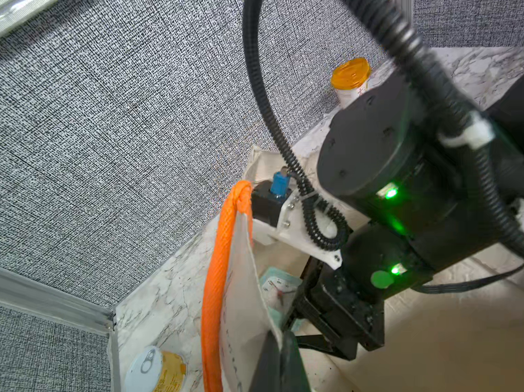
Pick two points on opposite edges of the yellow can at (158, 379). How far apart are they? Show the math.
True size ≈ 8.8 cm
Edges: (129, 369), (181, 387)
Apparent size = √((181 - 129)² + (387 - 369)²) = 55 px
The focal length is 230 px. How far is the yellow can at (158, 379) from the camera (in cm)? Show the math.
Distance = focal length × true size / apparent size = 230 × 8.8 / 55 = 36.8 cm
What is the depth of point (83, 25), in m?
0.38
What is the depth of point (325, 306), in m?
0.17
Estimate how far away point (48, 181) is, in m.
0.44
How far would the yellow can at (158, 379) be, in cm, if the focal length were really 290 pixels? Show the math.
Distance = focal length × true size / apparent size = 290 × 8.8 / 55 = 46.4 cm
